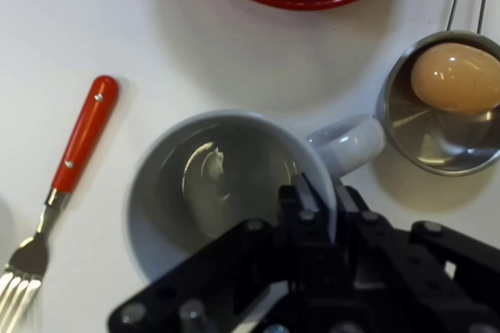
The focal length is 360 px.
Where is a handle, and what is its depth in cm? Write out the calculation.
Position in the image: (105, 89)
Opposite edges: (59, 191), (111, 76)
Span in pixels = √((111 - 59)² + (191 - 76)²) = 126 px
True span ≈ 9.1 cm
Depth = focal length · true span / span in pixels = 360 · 9.1 / 126 = 26.0 cm
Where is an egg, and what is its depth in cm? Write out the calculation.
Position in the image: (460, 79)
Opposite edges: (451, 112), (469, 46)
Span in pixels = √((469 - 451)² + (112 - 46)²) = 68 px
True span ≈ 4.2 cm
Depth = focal length · true span / span in pixels = 360 · 4.2 / 68 = 22.2 cm
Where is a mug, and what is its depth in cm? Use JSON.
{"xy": [171, 211], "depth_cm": 19.5}
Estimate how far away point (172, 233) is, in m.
0.191
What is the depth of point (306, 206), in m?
0.139
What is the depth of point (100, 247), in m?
0.274
